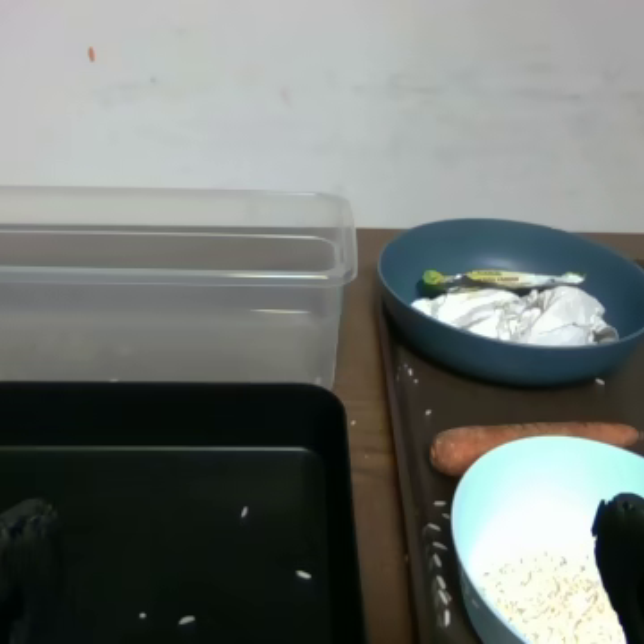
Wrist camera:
Question: With x increasing rightward, is the step dx from the image centre to the black tray at pixel [149, 457] positive?
Answer: no

Question: If a spotlight crossed the photo starting at the right edge, would it light the black tray at pixel [149, 457] before or after lighting the centre?
Answer: after

